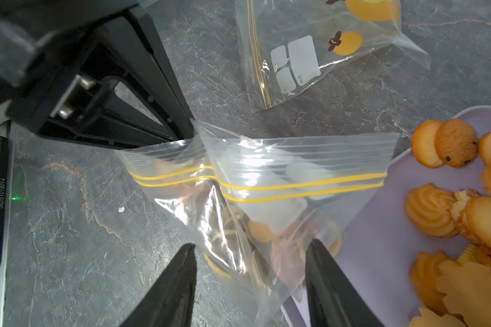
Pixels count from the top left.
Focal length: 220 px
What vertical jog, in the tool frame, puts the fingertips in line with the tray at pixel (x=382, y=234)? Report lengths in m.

0.077 meters down

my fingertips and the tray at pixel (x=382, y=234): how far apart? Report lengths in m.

0.164 meters

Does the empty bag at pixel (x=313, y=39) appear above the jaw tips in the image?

yes

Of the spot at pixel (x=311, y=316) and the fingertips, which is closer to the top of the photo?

the fingertips

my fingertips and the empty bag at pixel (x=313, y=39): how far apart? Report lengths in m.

0.238 meters

